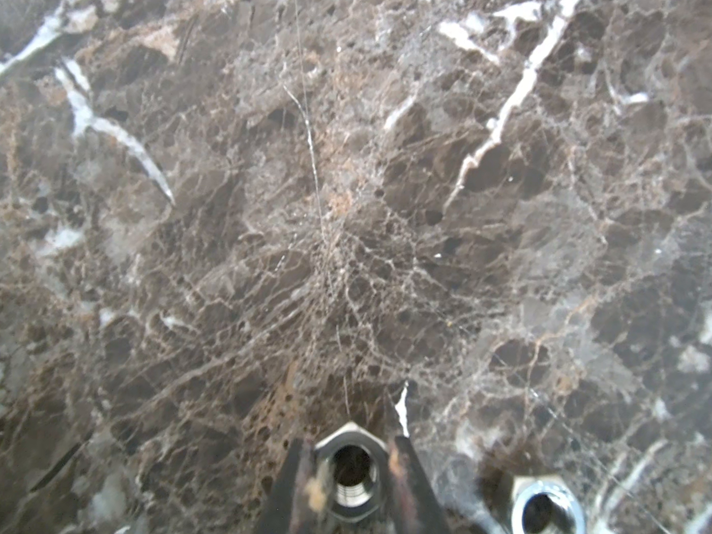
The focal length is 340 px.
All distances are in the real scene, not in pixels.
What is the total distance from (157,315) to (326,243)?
2.37 inches

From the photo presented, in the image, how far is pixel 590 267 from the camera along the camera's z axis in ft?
0.39

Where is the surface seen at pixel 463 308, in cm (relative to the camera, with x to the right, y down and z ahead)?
(3.6, 1.3, 11.6)

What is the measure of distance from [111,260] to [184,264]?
0.083ft

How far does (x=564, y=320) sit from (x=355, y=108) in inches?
4.03

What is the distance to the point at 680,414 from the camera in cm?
11.2

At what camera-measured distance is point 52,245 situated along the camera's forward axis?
11.5 cm

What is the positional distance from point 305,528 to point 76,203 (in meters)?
0.12

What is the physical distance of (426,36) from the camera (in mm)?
136

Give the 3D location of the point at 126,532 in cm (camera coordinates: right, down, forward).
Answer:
(-6.7, 7.3, 10.0)

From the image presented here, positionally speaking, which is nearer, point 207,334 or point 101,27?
point 207,334

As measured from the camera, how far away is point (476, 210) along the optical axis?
12.3cm

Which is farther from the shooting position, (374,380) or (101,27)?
(101,27)

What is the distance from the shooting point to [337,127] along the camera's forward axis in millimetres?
127

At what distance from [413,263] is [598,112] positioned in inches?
3.64

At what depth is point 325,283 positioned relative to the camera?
0.12m

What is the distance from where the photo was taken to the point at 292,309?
0.374 ft

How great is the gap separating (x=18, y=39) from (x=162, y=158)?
0.08 meters

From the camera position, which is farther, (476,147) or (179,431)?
(476,147)

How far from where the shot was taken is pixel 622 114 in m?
0.13

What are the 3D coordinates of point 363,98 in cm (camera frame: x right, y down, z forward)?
(0.3, -6.0, 13.0)
